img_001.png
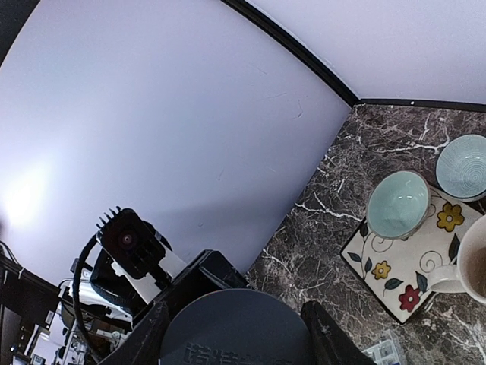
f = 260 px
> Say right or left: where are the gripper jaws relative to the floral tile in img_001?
left
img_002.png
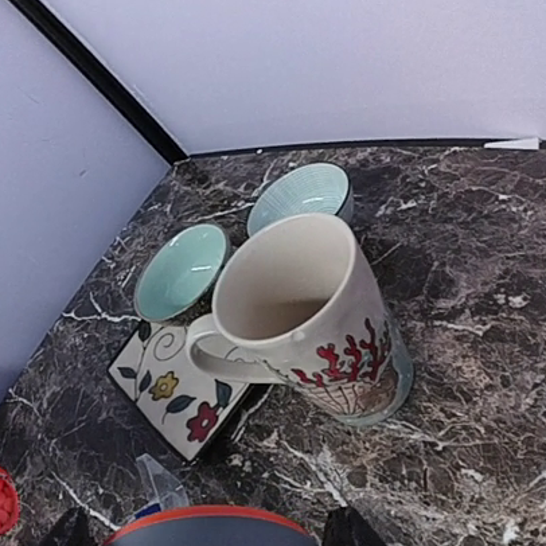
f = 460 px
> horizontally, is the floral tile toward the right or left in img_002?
left
